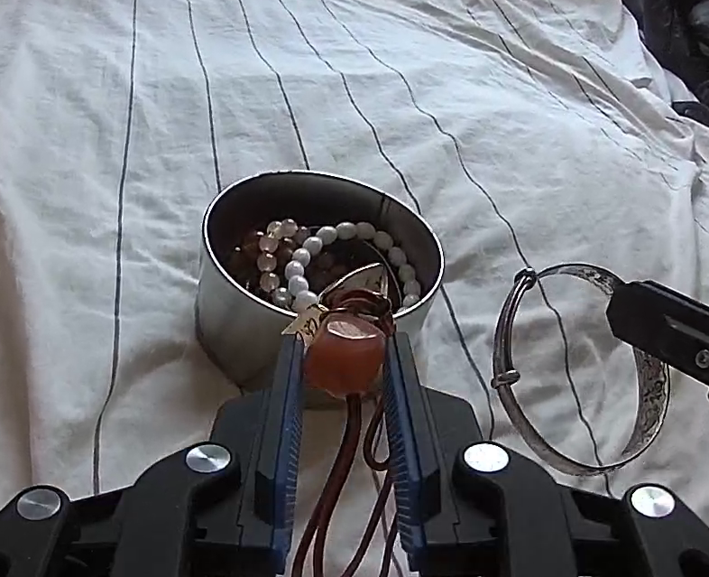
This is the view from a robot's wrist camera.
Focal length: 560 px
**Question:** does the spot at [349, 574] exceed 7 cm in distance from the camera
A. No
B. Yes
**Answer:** B

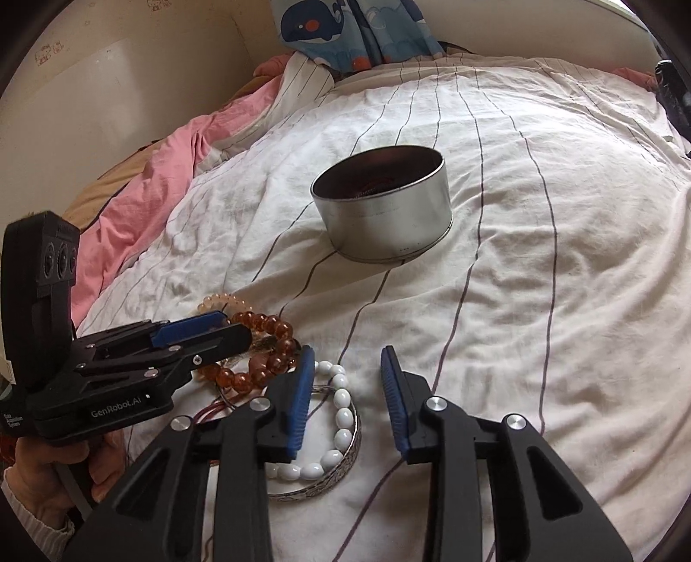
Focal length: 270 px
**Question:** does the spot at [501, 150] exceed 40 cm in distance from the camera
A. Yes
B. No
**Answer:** B

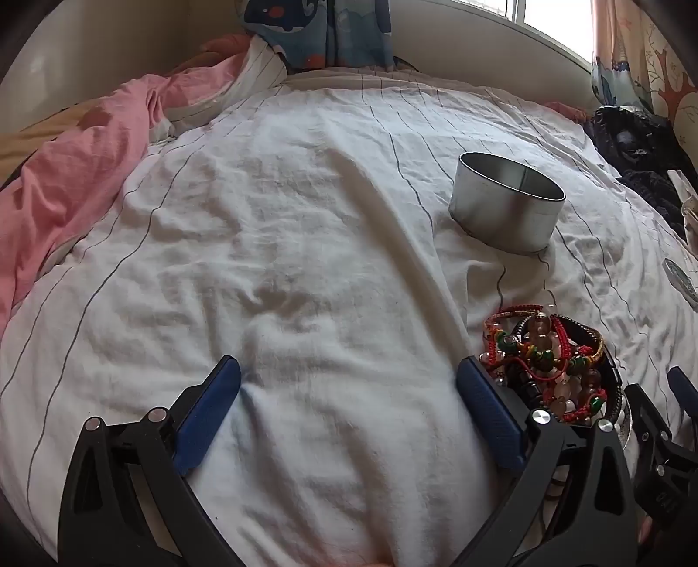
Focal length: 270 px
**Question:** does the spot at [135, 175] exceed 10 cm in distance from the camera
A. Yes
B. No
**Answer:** A

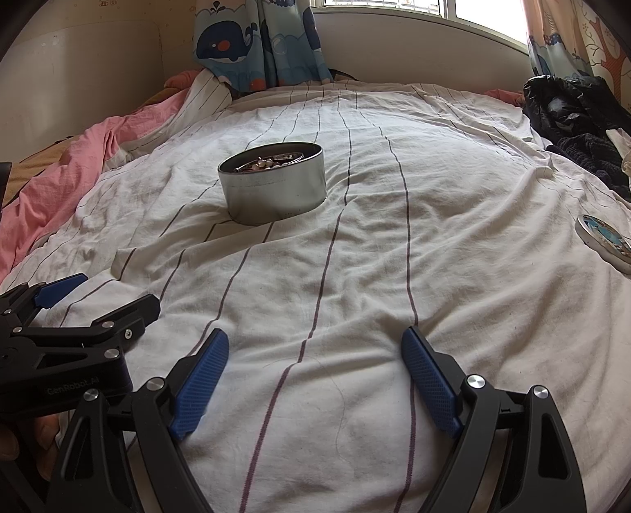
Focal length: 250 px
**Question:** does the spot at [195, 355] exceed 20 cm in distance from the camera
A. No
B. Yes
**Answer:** A

